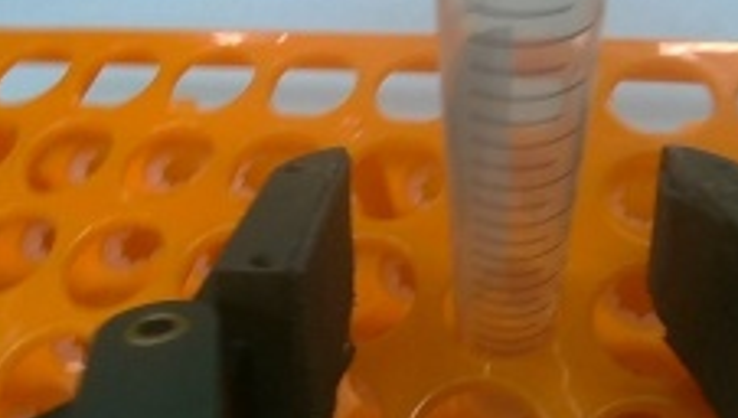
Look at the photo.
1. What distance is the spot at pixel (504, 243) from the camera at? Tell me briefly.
About 8.6cm from the camera.
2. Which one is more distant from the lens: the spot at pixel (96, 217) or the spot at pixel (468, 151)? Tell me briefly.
The spot at pixel (96, 217) is deeper.
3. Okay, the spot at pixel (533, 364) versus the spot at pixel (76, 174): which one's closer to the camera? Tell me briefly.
Looks like the spot at pixel (533, 364).
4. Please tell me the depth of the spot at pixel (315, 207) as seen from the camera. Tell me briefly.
Roughly 8.4cm.
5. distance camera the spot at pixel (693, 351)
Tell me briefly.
It's about 8.6cm away.
